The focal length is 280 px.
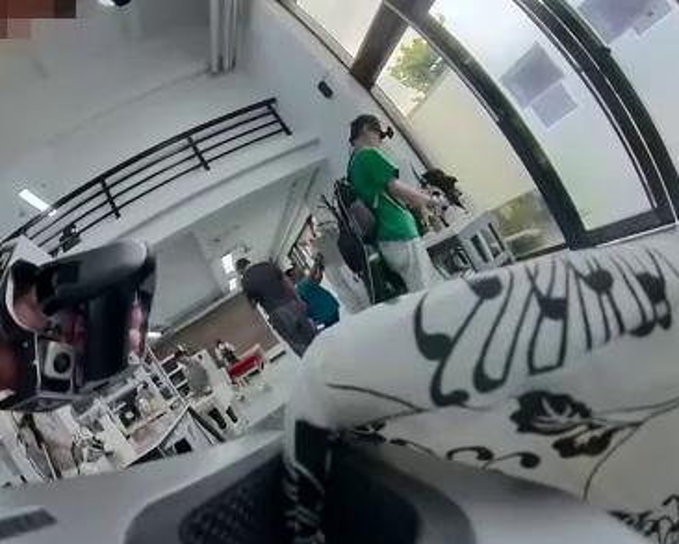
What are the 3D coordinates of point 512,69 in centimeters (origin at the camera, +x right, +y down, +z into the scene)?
(127.5, -144.9, 165.0)

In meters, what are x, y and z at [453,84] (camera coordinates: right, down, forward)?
(0.990, -1.577, 2.098)

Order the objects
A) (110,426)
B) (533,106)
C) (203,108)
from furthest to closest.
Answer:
(203,108) → (533,106) → (110,426)

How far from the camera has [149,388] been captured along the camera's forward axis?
2456 millimetres

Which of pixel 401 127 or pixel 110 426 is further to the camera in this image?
pixel 401 127

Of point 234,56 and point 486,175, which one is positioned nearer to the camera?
point 486,175

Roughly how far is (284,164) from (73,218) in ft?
8.928

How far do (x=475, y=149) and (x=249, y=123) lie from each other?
282.3 centimetres

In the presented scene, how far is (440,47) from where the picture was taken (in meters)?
1.903

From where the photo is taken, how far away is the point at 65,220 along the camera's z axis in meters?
2.452

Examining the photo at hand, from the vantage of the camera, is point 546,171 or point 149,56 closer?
point 546,171

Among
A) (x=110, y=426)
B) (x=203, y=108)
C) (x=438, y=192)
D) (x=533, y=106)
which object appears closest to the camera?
(x=110, y=426)

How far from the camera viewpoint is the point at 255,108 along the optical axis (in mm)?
3504

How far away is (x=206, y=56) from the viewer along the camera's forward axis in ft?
11.153

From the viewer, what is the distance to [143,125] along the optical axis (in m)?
2.997

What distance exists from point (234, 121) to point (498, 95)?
310.6 cm

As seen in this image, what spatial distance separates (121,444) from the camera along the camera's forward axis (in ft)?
3.955

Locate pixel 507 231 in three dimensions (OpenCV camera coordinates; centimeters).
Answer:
(155.1, -38.6, 243.6)

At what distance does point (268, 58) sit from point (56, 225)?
3458 millimetres

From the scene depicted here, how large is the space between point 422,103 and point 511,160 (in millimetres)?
980

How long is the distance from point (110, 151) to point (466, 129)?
4.077 meters

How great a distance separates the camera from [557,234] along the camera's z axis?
203.4 cm

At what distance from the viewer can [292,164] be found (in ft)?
10.847
